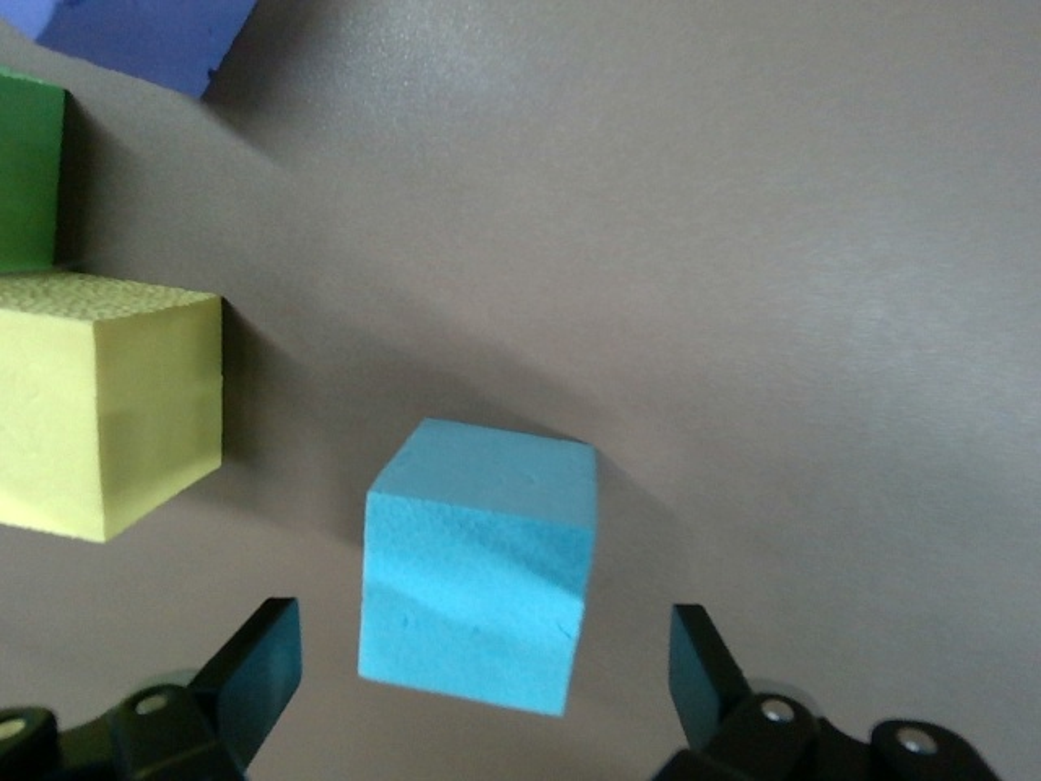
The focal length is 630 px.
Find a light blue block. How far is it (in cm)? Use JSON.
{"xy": [479, 513], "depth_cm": 15.9}
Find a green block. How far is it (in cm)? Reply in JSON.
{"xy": [30, 104], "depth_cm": 19.2}
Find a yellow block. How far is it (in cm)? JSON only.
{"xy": [109, 362], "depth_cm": 16.6}
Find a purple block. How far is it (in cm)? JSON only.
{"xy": [171, 44], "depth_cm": 17.1}
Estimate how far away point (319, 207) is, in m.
0.202
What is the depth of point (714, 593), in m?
0.224
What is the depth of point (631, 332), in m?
0.202
